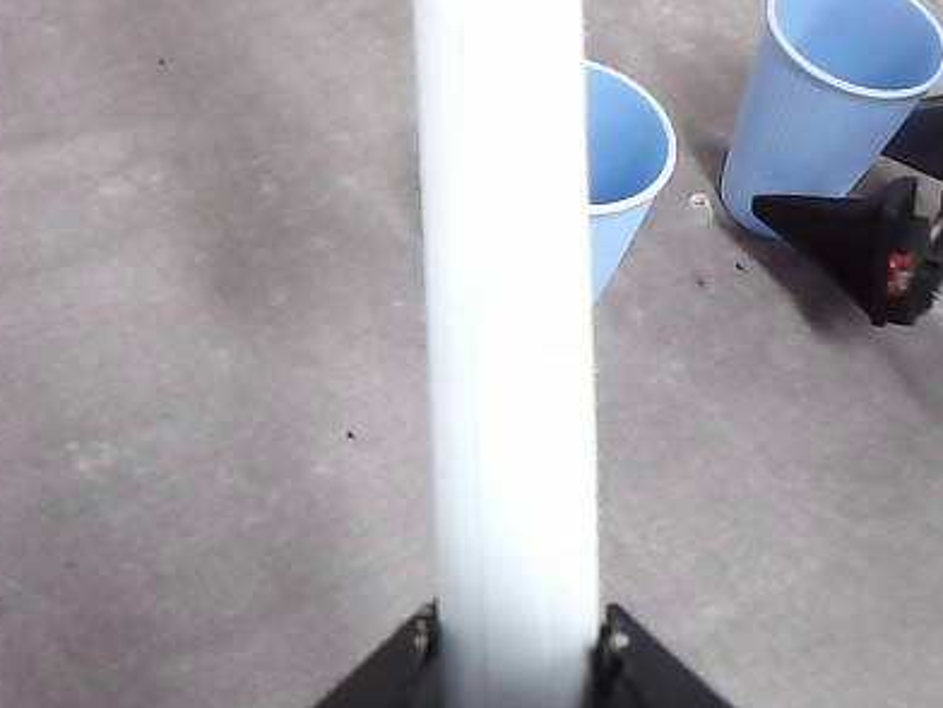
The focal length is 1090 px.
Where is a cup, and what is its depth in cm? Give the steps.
Pixel: (852, 49)
Opposite edges: (747, 86), (898, 126)
Span in the image = √((898 − 747)² + (126 − 86)²) = 156 px
Actual span ≈ 6.8 cm
Distance = focal length × actual span / span in the image = 1090 × 6.8 / 156 = 47.5 cm
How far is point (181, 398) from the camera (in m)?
0.449
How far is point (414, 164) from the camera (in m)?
0.541
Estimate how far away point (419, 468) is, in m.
0.451
